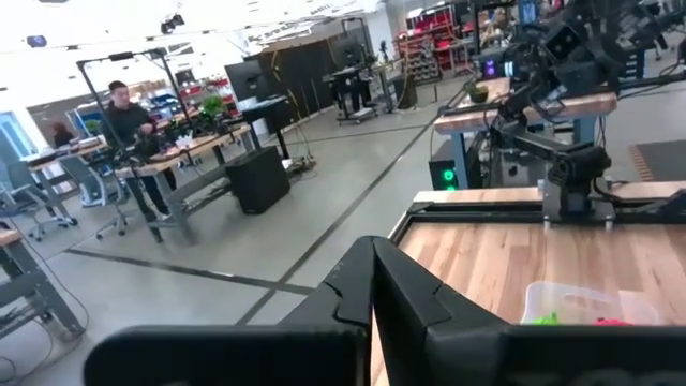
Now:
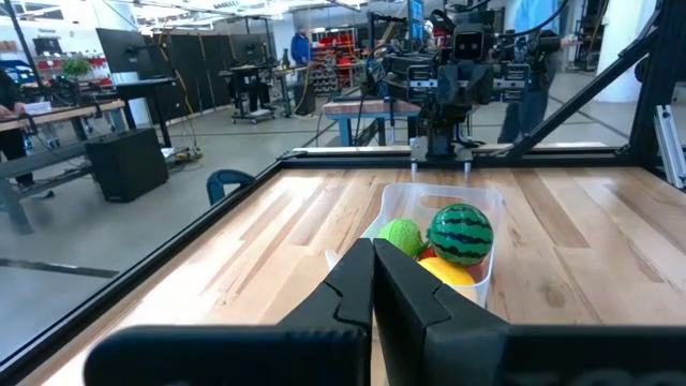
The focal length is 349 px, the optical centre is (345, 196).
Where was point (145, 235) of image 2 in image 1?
[279, 244]
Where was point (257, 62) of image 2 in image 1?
[357, 64]
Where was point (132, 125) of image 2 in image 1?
[257, 143]
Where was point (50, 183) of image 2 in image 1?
[203, 202]
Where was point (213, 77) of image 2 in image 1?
[317, 83]
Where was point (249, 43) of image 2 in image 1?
[347, 47]
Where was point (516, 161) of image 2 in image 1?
[670, 218]
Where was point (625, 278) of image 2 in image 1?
out of view
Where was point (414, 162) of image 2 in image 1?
[547, 220]
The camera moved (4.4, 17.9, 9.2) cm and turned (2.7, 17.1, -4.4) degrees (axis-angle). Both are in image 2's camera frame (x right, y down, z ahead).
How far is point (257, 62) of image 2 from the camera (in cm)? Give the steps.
In image 1: (357, 64)
Lens distortion: small
Without the rotation = (357, 64) rotated by (-2.7, -17.1, 4.4) degrees = (261, 76)
Parallax in y = 76 - 62 = 14 px
Pixels from centre = 76 - 196 = -120 px
Depth = (focal length · move down - pixels from centre · move ahead) / parallax = (349 · 17.9 - (-120) · 9.2) / 14 = (6247.1 - (-1104)) / 14 = 7351.1 / 14 = 525.1 cm
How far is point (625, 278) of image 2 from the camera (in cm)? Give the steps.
In image 1: out of view, so can't triangulate
Depth ≈ 35.8 cm
